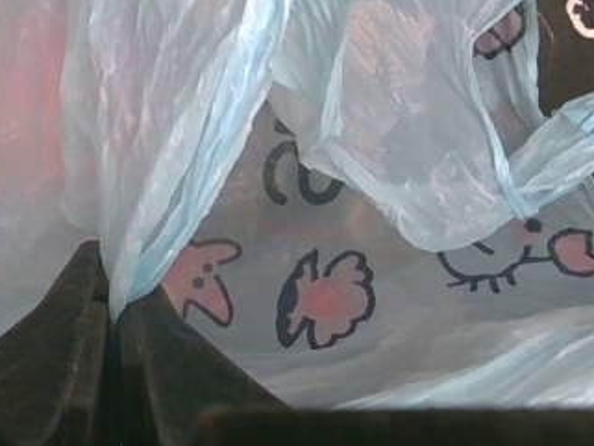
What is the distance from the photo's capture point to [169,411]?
74mm

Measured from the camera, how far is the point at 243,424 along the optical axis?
35 millimetres

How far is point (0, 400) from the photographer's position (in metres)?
0.075

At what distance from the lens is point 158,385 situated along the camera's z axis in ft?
0.269

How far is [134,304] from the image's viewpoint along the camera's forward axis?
0.110 meters

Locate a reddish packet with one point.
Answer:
[2, 86]

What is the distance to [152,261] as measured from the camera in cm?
11.9
